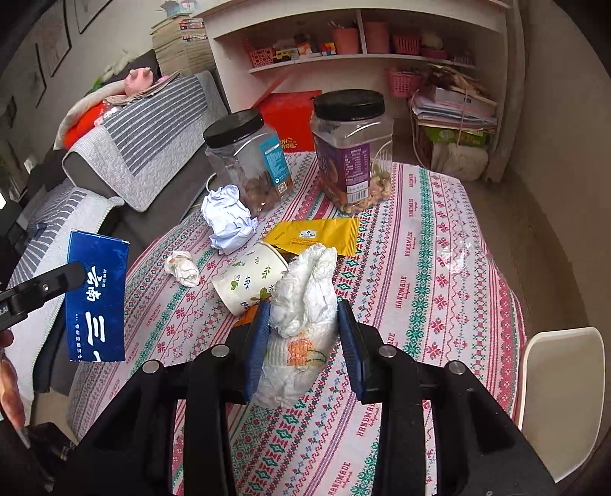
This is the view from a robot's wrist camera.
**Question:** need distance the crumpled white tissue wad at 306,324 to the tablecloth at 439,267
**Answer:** 0.219 meters

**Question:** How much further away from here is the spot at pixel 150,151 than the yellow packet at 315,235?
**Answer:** 0.296 meters

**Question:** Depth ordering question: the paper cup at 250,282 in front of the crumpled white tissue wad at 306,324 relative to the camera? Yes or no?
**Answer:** no

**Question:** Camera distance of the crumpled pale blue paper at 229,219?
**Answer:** 0.324 meters

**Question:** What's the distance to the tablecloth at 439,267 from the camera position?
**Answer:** 0.255 meters

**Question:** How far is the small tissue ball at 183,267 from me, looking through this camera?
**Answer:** 0.298 meters

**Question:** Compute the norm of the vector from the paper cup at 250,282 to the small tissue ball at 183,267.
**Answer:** 0.125 meters

